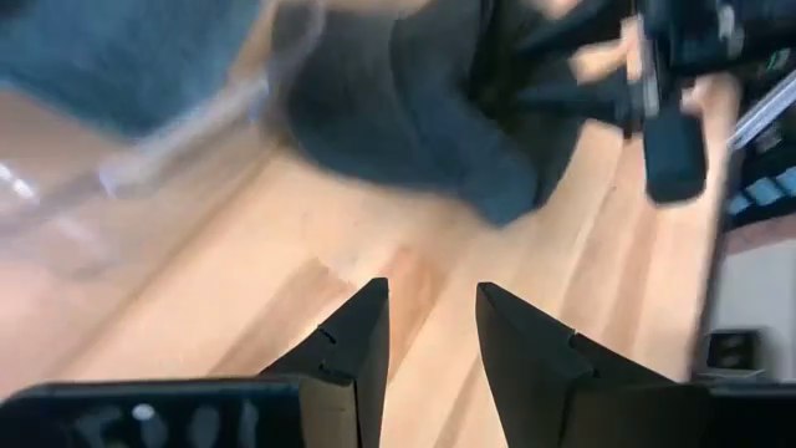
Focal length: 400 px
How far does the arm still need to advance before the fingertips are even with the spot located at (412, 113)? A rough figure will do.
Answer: 171 millimetres
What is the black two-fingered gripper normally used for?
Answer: It is used for grasping and holding objects.
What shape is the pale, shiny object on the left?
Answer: Long and thin
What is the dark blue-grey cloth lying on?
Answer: The dark blue-grey cloth is on the wooden surface.
